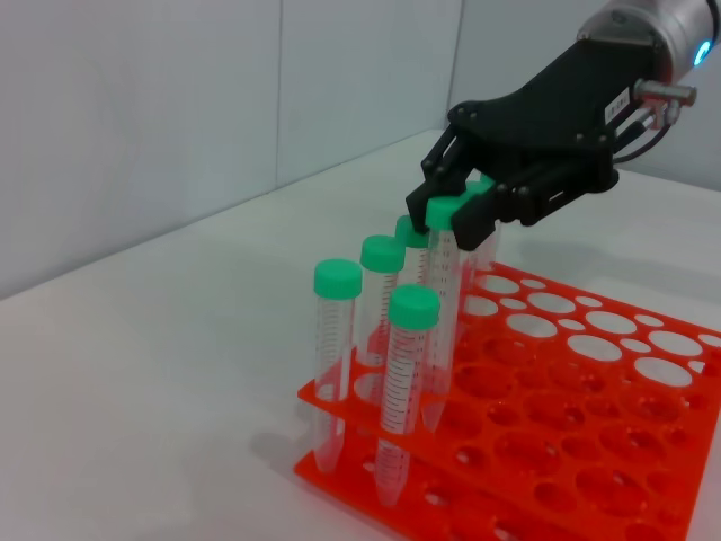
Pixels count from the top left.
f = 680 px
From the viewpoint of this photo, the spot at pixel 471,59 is 97.4 centimetres away.
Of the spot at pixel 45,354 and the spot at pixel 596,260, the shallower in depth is the spot at pixel 45,354.
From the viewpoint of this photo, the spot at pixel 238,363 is 43.1 centimetres away.
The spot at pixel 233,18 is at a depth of 59.1 centimetres.
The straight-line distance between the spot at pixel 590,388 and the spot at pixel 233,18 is 42.6 centimetres.
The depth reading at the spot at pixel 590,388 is 36.0 centimetres.
